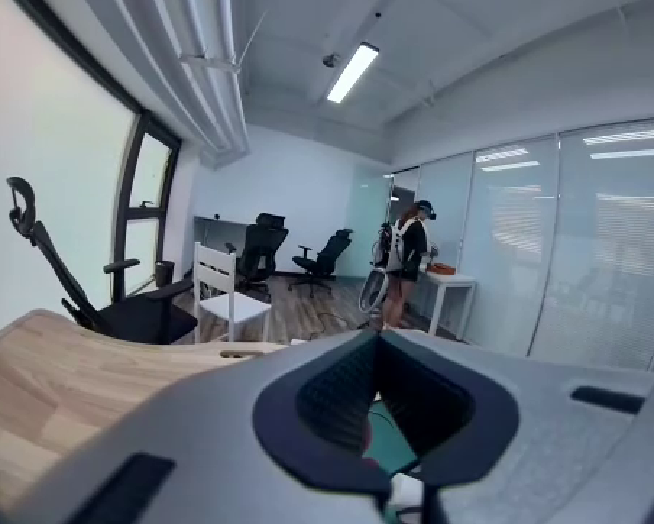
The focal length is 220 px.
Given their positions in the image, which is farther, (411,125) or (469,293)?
(411,125)

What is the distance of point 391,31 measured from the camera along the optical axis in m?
1.607

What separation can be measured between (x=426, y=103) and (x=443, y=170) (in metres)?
1.091

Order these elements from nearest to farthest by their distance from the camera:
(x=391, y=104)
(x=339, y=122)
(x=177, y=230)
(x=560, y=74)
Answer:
(x=560, y=74) < (x=177, y=230) < (x=391, y=104) < (x=339, y=122)

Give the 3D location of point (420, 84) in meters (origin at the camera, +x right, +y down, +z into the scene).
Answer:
(1.323, -2.719, 2.450)

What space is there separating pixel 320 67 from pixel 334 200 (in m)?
2.314

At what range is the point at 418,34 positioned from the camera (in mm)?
1530

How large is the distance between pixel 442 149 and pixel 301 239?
289.5cm

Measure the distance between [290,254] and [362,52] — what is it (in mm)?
3301

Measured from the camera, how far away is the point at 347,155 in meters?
3.942

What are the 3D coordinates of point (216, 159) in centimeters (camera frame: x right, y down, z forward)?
(-192.4, -162.4, 335.9)

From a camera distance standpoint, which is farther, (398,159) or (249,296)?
(398,159)

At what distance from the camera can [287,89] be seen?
10.600ft

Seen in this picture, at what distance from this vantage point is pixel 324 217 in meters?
4.096

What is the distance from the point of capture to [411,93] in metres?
2.612

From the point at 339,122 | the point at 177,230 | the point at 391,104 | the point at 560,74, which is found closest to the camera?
the point at 560,74

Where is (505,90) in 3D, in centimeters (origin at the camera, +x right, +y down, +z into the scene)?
(212.8, -210.1, 158.1)

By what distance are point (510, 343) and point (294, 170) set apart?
13.434 ft

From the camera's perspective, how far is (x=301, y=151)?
3.704m

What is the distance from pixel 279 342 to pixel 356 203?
9.851 feet

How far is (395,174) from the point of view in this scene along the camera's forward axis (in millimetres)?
4018

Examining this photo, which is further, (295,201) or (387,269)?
(295,201)

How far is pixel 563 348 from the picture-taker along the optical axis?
4.031 feet
